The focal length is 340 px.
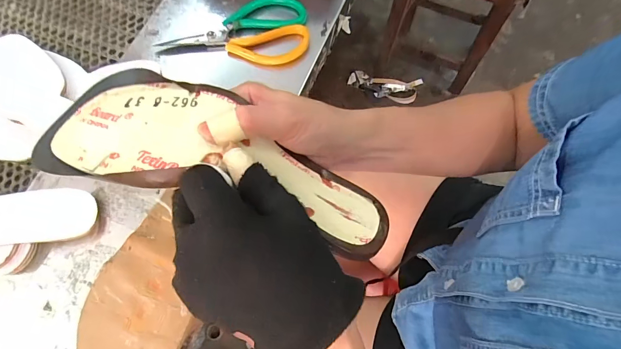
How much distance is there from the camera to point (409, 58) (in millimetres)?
1261

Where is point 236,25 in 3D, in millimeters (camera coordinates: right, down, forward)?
(-94, -189, 437)

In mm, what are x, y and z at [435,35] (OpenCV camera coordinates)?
(451, -501, 1244)

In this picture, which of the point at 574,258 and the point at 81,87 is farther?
the point at 81,87

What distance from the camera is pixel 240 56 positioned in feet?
1.40

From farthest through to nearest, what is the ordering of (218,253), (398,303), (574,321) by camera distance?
(398,303)
(574,321)
(218,253)

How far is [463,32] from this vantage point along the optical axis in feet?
4.00

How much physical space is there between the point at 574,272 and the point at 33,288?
17.91 inches

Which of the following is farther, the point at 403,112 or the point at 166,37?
the point at 166,37

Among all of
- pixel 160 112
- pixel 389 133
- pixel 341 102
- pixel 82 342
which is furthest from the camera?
pixel 341 102

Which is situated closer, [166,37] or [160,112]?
[160,112]

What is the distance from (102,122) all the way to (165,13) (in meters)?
0.31

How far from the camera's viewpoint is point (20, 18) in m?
0.50

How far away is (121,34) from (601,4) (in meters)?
1.68

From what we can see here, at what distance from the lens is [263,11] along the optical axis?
1.475ft

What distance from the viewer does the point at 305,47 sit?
42.9cm

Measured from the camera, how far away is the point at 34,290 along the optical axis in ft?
1.10

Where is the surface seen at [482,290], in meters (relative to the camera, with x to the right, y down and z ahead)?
(0.123, 0.084, 0.240)

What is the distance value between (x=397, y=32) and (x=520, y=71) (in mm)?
520

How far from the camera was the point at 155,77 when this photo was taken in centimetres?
24.1

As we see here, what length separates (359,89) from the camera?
124.9 cm

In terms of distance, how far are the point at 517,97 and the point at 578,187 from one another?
15.1 centimetres

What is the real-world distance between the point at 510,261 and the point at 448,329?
98 millimetres
